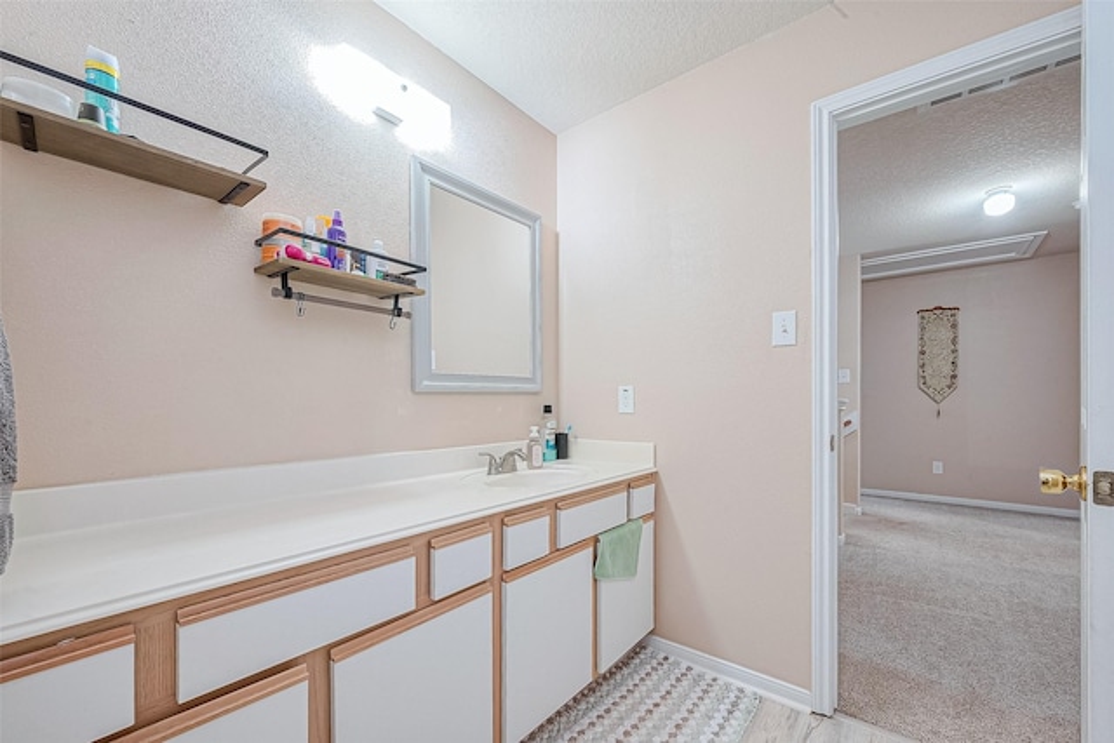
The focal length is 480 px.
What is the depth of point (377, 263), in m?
1.515
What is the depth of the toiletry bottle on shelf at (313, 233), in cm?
136.1
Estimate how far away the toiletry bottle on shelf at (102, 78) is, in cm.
101.3
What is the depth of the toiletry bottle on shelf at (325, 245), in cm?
138.8
